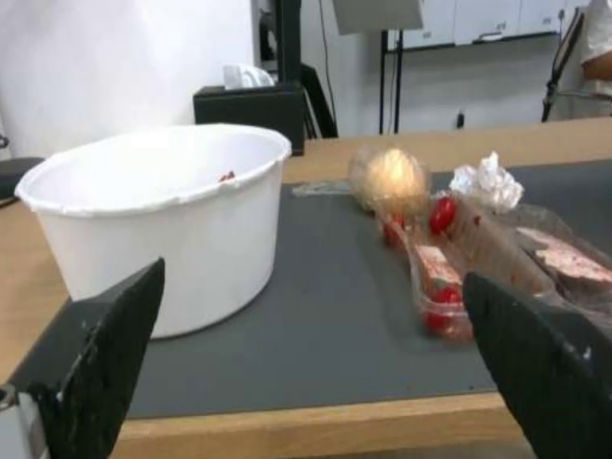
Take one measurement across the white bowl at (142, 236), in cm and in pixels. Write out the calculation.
Real size ≈ 19.1 cm
Edge pixels: (55, 260), (279, 200)
Size in the image = √((279 − 55)² + (260 − 200)²) = 232 px
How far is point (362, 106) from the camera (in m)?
2.965
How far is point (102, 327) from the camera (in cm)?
9.1
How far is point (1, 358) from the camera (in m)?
0.322
